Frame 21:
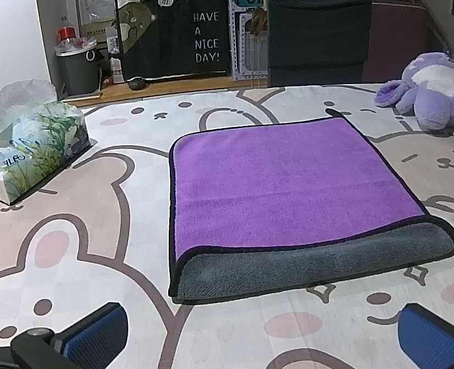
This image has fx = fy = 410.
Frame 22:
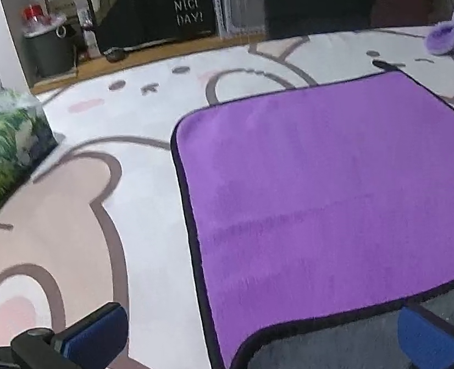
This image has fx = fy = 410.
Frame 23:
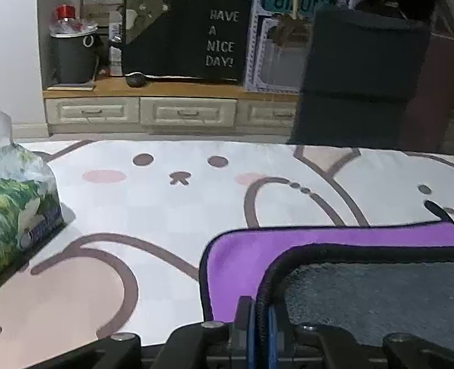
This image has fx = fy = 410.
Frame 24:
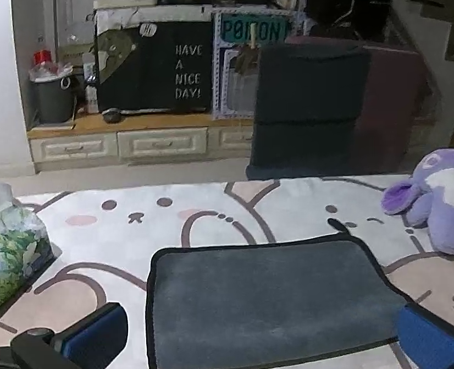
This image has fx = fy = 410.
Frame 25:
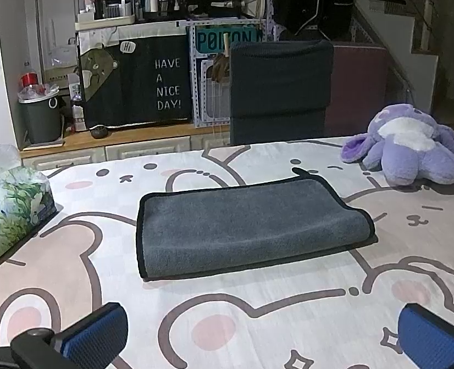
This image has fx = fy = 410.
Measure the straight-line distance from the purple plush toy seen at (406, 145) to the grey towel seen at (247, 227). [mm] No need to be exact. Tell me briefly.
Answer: The distance is about 319mm.
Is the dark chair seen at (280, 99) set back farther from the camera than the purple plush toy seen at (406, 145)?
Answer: Yes.
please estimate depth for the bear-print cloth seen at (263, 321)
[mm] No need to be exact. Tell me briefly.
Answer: Close to 404mm.
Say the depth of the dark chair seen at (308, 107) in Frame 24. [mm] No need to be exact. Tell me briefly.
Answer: The depth is 1298mm.
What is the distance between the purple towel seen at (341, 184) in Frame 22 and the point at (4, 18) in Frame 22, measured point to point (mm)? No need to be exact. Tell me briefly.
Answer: 1977mm
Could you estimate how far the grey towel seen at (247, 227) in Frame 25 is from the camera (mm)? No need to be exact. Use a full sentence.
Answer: The camera is 537mm from the grey towel seen at (247, 227) in Frame 25.
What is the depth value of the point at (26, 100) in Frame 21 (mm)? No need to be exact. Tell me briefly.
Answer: The depth is 548mm.
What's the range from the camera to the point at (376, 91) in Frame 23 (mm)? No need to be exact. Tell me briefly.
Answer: Close to 1151mm.
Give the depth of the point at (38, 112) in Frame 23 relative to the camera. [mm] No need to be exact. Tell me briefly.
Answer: Somewhere near 1947mm.
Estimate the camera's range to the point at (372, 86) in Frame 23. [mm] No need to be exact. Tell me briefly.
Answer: 1140mm.
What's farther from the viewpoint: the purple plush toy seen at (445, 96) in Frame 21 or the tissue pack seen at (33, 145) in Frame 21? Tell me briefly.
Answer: I'd go with the purple plush toy.
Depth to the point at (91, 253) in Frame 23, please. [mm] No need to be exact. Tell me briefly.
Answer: Approximately 345mm.
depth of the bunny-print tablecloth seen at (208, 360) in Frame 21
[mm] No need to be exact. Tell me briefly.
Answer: It's 311mm away.
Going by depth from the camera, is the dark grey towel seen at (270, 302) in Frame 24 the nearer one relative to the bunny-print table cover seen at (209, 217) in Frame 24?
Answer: Yes.
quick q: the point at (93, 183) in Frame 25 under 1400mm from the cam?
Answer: Yes.
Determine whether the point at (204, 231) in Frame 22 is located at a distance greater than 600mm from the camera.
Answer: No.
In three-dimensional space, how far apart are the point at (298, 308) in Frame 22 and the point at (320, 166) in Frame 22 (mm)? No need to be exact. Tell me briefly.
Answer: It comes to 139mm.
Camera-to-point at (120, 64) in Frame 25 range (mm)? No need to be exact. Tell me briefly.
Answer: Looks like 2121mm.
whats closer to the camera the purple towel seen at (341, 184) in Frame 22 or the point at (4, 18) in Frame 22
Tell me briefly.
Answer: Closer: the purple towel seen at (341, 184) in Frame 22
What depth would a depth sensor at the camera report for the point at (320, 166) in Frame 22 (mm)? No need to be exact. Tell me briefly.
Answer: Roughly 334mm.
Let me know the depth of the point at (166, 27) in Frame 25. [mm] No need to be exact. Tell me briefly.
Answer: It's 2066mm away.
